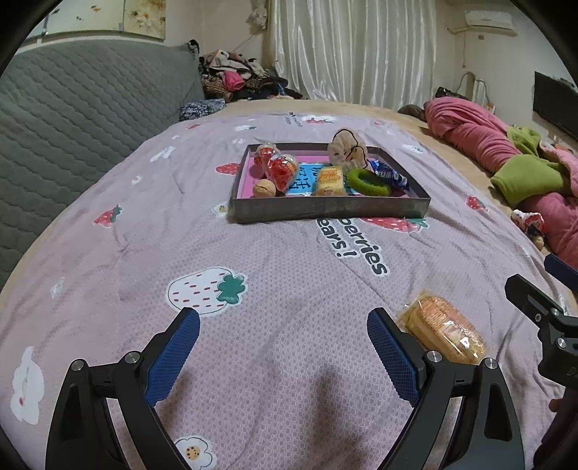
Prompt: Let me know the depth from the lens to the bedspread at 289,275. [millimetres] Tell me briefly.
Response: 223 millimeters from the camera.

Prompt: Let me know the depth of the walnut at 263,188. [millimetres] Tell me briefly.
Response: 316 millimeters from the camera.

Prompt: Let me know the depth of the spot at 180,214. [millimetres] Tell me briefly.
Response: 301 millimeters from the camera.

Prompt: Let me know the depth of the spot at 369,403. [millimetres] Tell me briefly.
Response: 122 millimeters from the camera.

